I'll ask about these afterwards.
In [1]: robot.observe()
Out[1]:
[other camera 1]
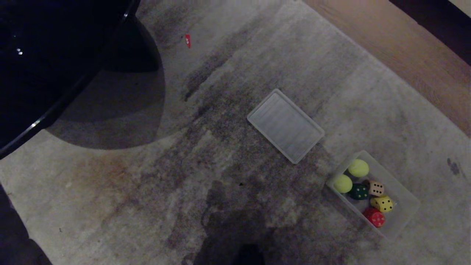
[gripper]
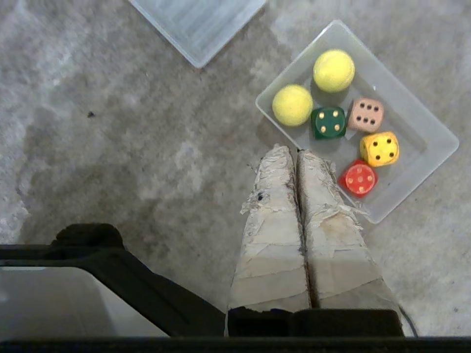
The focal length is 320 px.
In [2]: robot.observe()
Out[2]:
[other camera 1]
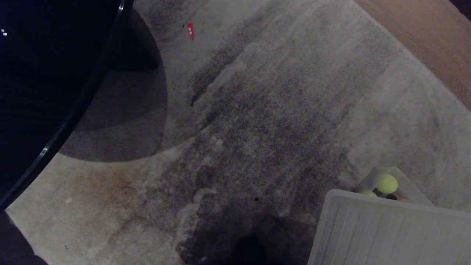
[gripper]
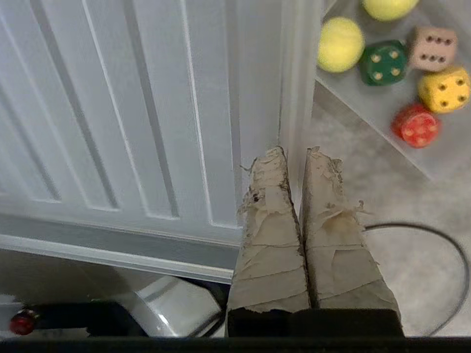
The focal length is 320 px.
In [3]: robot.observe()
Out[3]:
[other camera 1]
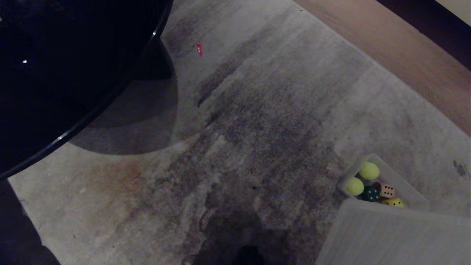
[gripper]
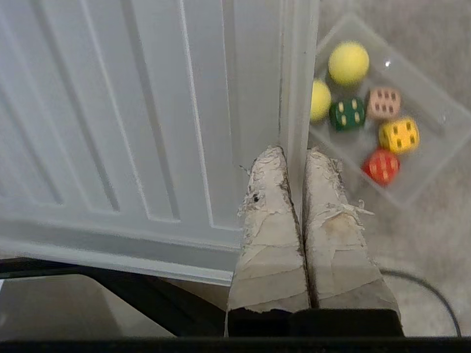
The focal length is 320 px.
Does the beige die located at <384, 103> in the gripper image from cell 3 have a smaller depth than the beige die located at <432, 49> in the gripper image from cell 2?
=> No.
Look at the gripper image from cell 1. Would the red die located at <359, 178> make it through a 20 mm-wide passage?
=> No.
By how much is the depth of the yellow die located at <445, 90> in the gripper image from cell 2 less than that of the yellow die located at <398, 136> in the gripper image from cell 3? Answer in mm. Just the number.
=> 105
